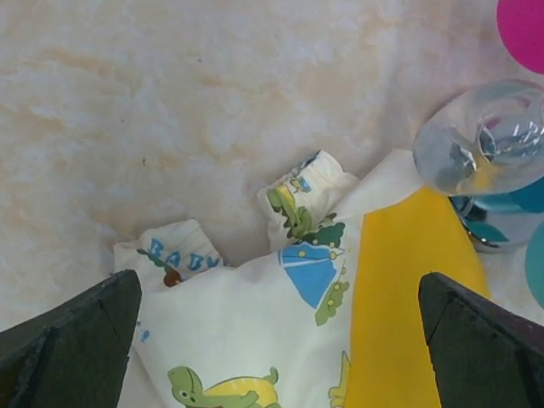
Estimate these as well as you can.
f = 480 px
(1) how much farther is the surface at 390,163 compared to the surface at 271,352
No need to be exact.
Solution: 7 centimeters
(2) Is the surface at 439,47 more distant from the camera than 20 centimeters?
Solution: yes
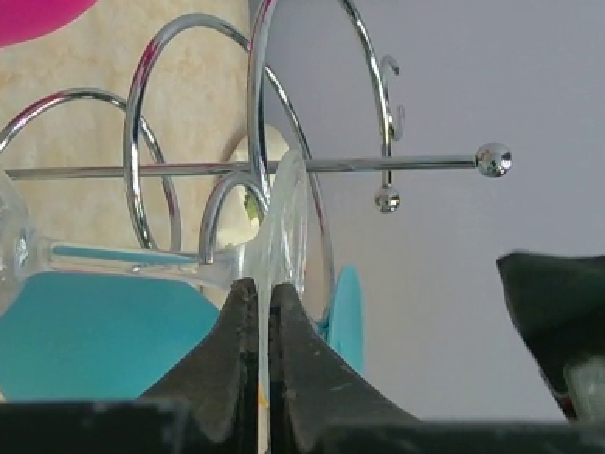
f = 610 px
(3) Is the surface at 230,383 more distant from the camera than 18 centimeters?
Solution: no
